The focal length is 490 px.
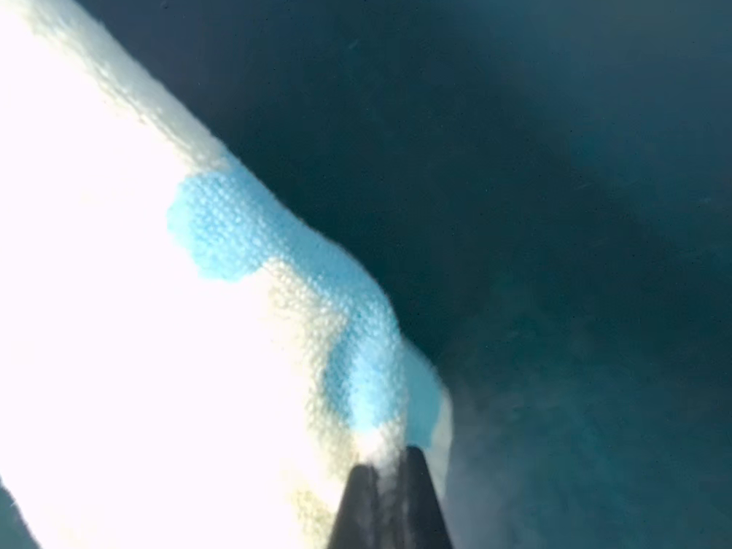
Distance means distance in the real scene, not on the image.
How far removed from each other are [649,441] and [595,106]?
0.108 m

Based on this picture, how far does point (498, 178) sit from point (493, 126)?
18 millimetres

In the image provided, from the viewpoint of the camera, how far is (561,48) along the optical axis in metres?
0.170

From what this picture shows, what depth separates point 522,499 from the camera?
0.184m

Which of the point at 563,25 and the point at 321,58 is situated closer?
the point at 563,25

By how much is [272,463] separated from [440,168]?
0.363 ft

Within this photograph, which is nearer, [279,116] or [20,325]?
[20,325]

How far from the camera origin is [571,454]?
0.179m

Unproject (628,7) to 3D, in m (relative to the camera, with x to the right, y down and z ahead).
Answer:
(0.093, -0.089, 0.164)

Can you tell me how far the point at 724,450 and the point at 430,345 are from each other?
99 mm

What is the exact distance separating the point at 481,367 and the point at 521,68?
0.338 ft

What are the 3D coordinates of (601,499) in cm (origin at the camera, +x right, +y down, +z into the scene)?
(8.0, 7.0, 17.8)

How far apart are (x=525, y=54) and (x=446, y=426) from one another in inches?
5.13

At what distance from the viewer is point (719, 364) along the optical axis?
0.166 m

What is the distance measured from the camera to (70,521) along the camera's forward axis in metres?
0.188

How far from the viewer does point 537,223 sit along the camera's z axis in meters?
0.176

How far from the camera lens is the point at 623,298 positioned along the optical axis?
0.563 feet

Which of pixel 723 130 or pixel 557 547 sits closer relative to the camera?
pixel 723 130

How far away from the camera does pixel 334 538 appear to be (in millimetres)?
79

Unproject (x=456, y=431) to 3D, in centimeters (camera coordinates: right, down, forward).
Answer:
(3.3, 5.2, 18.8)

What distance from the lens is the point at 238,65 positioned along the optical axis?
0.199m
